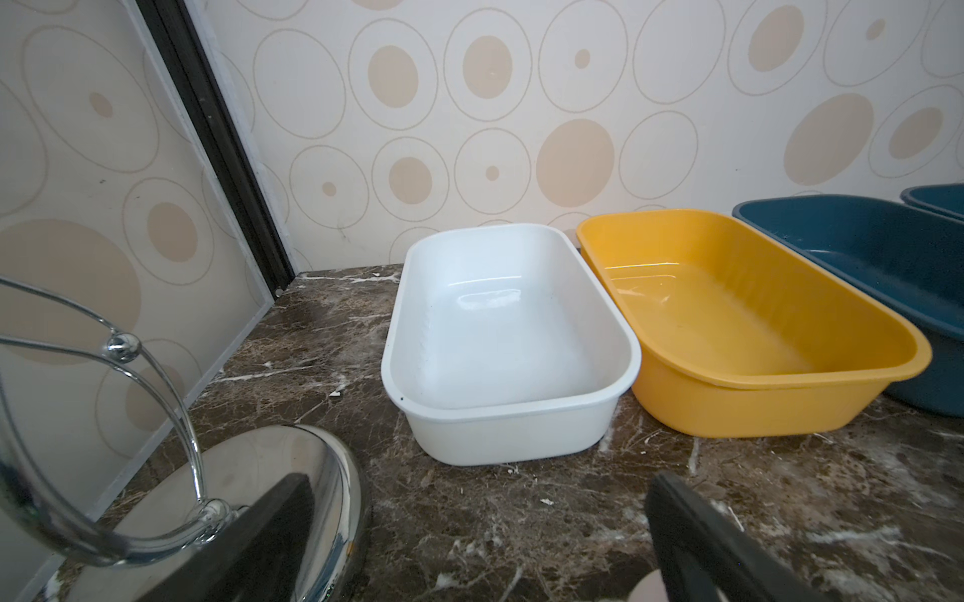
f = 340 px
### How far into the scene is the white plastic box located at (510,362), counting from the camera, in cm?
30.1cm

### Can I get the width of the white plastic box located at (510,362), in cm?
16.3cm

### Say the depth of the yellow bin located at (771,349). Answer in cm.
28.0cm

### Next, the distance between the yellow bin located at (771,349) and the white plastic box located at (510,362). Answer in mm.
217mm

